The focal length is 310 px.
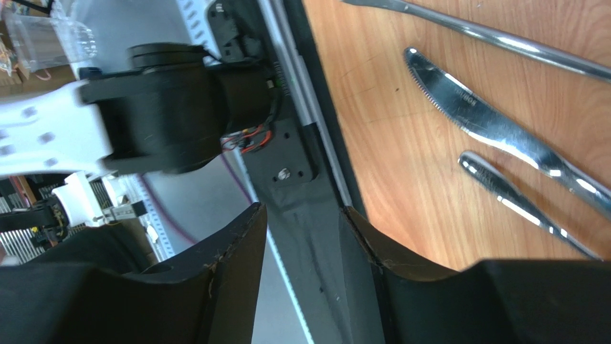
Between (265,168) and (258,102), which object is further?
(265,168)

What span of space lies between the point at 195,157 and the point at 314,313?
0.272 m

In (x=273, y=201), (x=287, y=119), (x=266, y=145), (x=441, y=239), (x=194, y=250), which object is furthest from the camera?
(x=273, y=201)

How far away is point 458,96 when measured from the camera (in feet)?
0.663

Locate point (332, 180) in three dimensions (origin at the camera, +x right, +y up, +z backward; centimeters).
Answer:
(3.1, -0.9, -30.1)

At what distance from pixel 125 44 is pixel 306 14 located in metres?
0.353

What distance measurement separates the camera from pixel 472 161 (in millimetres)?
210

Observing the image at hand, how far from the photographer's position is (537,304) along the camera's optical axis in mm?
31

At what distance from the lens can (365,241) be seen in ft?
0.308

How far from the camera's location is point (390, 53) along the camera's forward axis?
22.3 cm

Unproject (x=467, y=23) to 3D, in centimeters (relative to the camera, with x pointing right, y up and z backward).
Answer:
(10.1, 9.0, -18.6)

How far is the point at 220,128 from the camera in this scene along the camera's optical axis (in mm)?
259

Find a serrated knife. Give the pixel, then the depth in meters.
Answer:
[494, 125], 0.194 meters

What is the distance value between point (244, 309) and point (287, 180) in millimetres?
229

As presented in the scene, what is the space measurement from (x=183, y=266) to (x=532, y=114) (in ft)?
0.674

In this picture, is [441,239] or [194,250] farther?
[441,239]

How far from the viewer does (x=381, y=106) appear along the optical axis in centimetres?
24.2

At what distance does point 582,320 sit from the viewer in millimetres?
30
